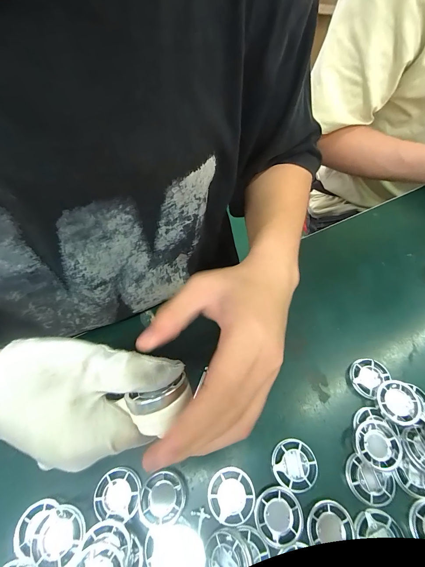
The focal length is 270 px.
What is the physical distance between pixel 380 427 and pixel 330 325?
0.109 metres

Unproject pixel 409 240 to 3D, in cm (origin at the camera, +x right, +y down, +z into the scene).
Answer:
(27.2, -5.9, 37.7)

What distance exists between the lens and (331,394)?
27.8 cm

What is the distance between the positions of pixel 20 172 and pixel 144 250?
0.124 meters

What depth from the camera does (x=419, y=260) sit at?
14.07 inches

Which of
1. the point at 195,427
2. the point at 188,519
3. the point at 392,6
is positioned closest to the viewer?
the point at 195,427

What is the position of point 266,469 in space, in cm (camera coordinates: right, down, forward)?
(4.7, 16.3, 24.1)

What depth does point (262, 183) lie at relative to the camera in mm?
322

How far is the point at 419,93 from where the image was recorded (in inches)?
15.85

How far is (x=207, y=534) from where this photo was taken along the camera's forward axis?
21.8cm

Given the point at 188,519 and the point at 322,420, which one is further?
the point at 322,420

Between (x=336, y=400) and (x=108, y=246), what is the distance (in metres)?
0.266

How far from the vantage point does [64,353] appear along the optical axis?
0.169 metres

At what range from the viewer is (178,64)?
0.168 m

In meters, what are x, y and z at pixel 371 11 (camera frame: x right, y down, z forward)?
(0.199, -0.340, 0.342)

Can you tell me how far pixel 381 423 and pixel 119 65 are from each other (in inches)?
13.34

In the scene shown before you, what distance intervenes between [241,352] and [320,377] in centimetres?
17.2

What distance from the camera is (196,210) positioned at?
0.258 meters

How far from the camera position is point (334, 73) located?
405mm

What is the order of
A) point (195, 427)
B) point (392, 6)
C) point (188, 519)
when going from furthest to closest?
point (392, 6) > point (188, 519) > point (195, 427)

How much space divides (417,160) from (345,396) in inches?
14.08

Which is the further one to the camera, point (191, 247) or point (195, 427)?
point (191, 247)

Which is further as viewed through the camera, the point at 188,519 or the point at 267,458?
the point at 267,458
